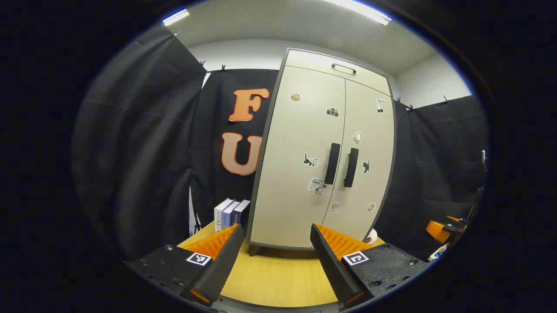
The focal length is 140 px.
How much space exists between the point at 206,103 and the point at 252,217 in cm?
101.4

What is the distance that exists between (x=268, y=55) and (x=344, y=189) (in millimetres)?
1377

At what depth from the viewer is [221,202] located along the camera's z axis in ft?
3.37

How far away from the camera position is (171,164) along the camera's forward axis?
2.369ft

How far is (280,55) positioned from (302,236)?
1.55 m

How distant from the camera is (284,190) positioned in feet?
1.50

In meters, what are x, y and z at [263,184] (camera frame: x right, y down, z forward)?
(-0.047, 0.098, 0.457)

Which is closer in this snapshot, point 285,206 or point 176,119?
point 285,206

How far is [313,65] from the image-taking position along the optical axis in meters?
0.45

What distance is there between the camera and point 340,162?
1.483ft

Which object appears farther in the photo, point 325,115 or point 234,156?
point 234,156

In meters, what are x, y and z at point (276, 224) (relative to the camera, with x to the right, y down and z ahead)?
(-0.005, 0.280, 0.462)

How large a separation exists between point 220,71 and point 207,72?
133 millimetres

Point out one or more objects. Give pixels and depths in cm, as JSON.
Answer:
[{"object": "tall beige double-door shoe cabinet", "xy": [304, 143], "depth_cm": 45.4}, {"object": "small round plush toy", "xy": [371, 237], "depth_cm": 52.9}]

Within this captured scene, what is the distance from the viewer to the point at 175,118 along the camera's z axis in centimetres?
69.3

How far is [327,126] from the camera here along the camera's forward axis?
1.488 feet

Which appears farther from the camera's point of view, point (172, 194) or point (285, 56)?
point (172, 194)

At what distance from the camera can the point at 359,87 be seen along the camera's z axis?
45.1cm
